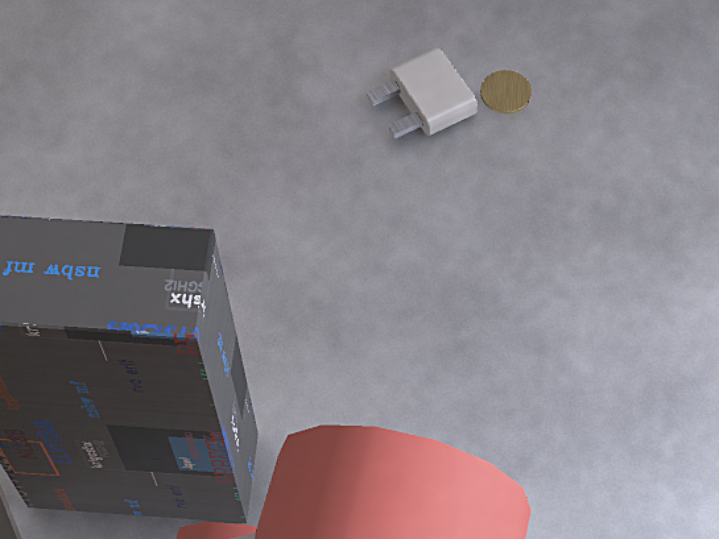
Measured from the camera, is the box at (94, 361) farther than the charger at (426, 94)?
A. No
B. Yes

A

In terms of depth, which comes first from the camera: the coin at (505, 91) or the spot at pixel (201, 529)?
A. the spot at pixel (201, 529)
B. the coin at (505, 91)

A

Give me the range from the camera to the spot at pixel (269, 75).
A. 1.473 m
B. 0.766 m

B

